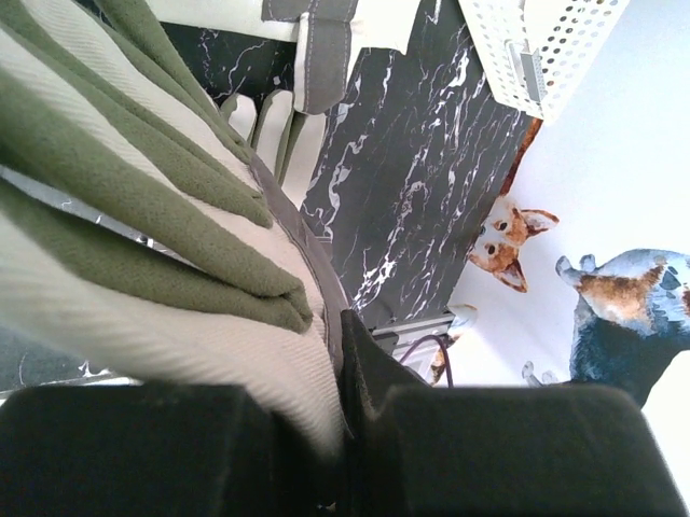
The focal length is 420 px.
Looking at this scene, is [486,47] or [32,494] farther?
[486,47]

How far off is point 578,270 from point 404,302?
30.2cm

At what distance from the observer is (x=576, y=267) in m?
0.695

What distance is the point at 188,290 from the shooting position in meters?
0.074

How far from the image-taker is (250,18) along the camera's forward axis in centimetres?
28.2

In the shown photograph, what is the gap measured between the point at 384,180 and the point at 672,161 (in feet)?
1.536

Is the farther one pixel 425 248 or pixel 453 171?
pixel 425 248

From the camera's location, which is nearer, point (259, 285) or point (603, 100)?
point (259, 285)

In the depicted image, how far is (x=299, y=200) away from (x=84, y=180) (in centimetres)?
31.9

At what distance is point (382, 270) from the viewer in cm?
56.0

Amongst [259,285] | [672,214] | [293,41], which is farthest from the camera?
[672,214]

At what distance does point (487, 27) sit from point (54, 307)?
486mm

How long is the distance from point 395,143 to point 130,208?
0.415 meters

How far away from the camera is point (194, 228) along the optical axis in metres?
0.081

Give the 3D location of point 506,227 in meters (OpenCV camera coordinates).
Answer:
(0.310, -0.063, 0.772)

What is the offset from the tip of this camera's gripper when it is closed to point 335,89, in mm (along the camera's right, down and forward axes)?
(0, -155, 185)

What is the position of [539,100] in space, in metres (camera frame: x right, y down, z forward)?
(0.227, -0.182, 0.470)

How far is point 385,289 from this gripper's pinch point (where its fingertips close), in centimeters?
44.7

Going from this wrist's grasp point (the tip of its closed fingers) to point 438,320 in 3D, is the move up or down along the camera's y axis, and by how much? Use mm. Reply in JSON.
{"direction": "down", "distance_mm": 88}

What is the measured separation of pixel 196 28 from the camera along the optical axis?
0.874ft

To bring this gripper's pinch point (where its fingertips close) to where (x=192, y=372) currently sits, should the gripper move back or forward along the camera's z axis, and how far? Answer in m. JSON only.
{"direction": "back", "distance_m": 0.091}

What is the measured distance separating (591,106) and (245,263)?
0.786 metres

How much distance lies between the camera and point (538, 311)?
0.733m

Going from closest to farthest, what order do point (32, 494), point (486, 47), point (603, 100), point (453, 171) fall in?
point (32, 494)
point (486, 47)
point (453, 171)
point (603, 100)

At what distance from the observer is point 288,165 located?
0.356 m

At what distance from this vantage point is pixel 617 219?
0.660m

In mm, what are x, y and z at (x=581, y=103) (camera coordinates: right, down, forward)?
(407, -264, 696)
